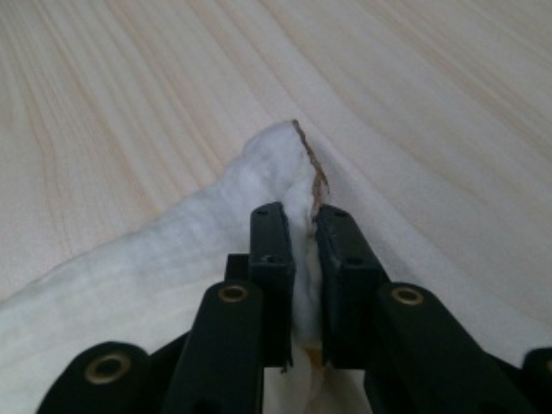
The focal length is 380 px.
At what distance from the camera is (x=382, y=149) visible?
0.13m

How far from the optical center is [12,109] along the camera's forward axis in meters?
0.15

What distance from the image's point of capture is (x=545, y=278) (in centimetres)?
11.2

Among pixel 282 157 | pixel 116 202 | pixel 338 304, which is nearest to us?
pixel 338 304

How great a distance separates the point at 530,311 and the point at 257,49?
0.421ft

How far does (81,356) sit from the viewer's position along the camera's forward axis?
0.187ft

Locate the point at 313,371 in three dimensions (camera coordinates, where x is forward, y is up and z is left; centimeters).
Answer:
(8.5, -3.7, -0.8)

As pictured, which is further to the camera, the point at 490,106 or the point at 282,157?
the point at 490,106

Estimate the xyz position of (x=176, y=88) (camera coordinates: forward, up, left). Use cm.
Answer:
(14.4, 4.6, 3.9)

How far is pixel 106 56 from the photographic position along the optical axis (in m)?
0.15

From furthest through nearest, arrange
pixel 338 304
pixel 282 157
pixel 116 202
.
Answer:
pixel 116 202, pixel 282 157, pixel 338 304

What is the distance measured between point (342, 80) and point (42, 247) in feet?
0.40

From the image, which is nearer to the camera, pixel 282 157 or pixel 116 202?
pixel 282 157

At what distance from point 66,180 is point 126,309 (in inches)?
2.59

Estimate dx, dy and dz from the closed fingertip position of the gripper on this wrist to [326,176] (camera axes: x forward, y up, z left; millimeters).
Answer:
(9, 16, -12)

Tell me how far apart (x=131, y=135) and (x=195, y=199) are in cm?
4.7

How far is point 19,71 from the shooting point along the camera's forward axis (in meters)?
0.15

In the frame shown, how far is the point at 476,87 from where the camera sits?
0.14 metres

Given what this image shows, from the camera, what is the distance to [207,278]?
3.76 inches

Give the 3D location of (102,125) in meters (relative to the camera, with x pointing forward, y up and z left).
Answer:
(0.141, 0.031, 0.067)

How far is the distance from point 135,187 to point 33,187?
39 millimetres

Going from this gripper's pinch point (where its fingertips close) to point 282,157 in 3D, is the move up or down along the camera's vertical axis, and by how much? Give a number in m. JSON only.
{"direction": "up", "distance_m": 0.020}

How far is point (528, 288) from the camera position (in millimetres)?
111

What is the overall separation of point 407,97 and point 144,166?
9.8 cm

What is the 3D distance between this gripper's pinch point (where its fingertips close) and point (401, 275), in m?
0.04

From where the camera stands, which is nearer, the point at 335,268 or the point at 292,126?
the point at 335,268

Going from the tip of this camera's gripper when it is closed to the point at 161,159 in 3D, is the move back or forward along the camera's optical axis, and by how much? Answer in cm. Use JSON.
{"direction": "forward", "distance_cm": 2.1}
